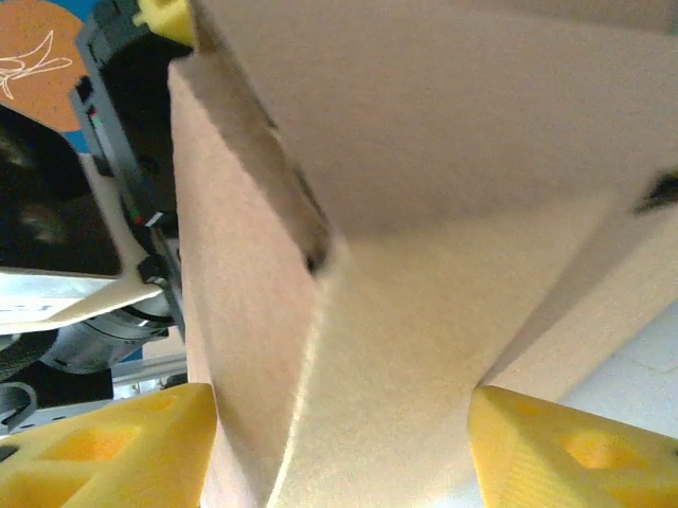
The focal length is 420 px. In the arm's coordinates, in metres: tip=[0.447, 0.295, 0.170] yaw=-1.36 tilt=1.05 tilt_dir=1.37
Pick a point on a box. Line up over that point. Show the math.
Box: at (424, 318)
Spot straight below the gripper: (627, 319)
Gap right in the picture ≈ 0.031 m, after correcting for the viewing angle (in raw pixels, the point is left of the landing spot)
Gap up in the picture ≈ 0.028 m
Picture right, in the arm's axes = (cos(yaw), sin(yaw)) = (cos(-1.36), sin(-1.36)) = (0.209, -0.978)
Picture up, in the arm's axes = (-sin(yaw), cos(yaw)) = (0.978, 0.209)
Move = gap right × picture right + gap up × picture up = 0.031 × (0.209, -0.978) + 0.028 × (0.978, 0.209) = (0.034, -0.024) m
Target = tip + move = (0.447, 0.295) + (0.034, -0.024) = (0.481, 0.271) m
Length of the move = √(0.034² + (-0.024)²) = 0.042 m
Already lined up (within 0.02 m)? 0.042 ≥ 0.02, so no
